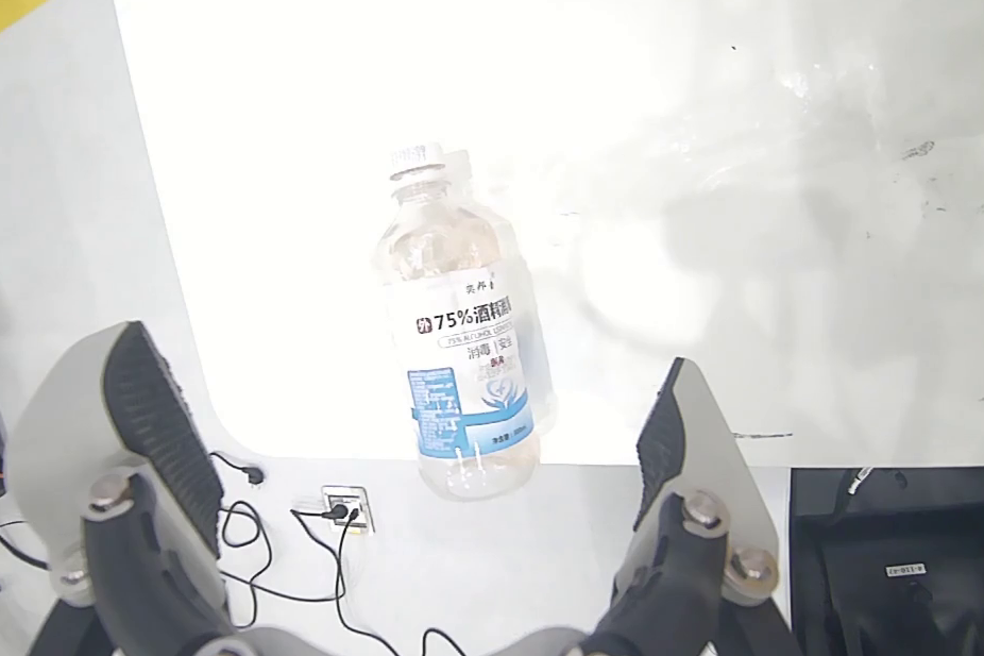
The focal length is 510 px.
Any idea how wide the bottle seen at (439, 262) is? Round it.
It's about 6 centimeters across.
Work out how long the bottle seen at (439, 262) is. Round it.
I'd put the bottle seen at (439, 262) at 18 centimeters.
